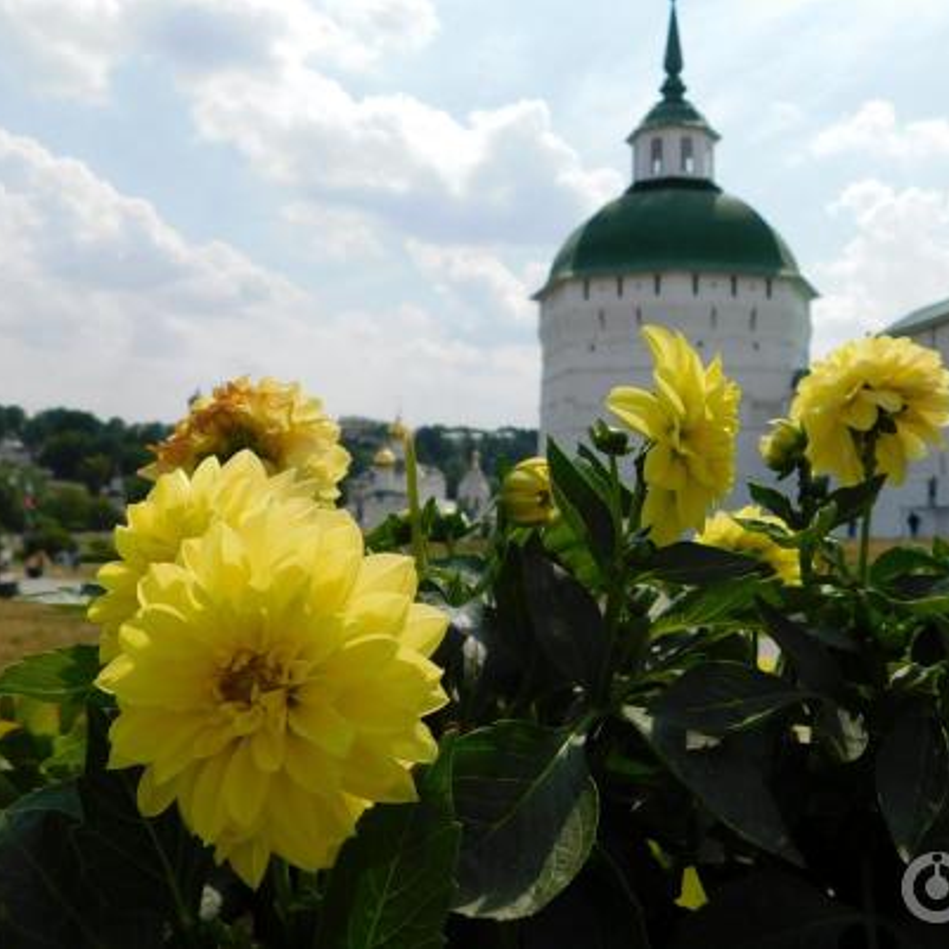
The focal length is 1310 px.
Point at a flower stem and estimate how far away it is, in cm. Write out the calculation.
Position in the image: (415, 505)
Opposite edges: (408, 431), (420, 576)
Apparent size = √((420 - 408)² + (576 - 431)²) = 145 px
Physical size ≈ 4.5 cm
Distance from the camera = focal length × physical size / apparent size = 1310 × 4.5 / 145 = 40.7 cm
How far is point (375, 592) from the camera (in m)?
0.374
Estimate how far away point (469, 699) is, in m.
0.391
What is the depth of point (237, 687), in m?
0.373
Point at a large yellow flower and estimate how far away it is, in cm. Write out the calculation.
Position in the image: (278, 685)
Opposite edges: (221, 860), (334, 514)
Apparent size = √((334 - 221)² + (860 - 514)²) = 364 px
Physical size ≈ 10.3 cm
Distance from the camera = focal length × physical size / apparent size = 1310 × 10.3 / 364 = 37.1 cm
